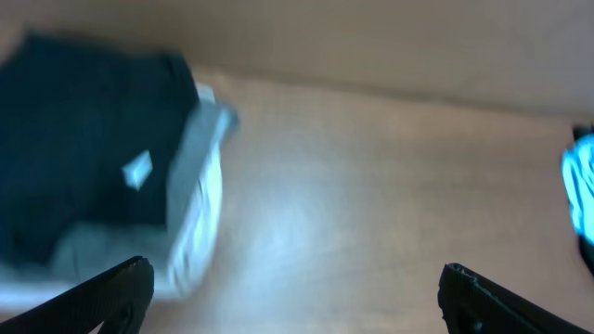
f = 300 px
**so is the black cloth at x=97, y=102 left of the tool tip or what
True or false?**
true

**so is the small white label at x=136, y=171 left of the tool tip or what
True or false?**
true

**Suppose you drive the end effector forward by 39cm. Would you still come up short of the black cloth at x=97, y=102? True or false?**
false

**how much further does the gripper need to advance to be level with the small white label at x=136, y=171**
That'd be 17.7cm.

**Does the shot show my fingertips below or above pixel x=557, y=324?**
The fingertips appear above pixel x=557, y=324 in the shot.

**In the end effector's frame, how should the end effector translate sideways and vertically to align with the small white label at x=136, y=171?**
You'd move 14.9cm to the left and 5.3cm down.

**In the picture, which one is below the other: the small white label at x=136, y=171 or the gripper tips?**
In the picture, the gripper tips are below the small white label at x=136, y=171.

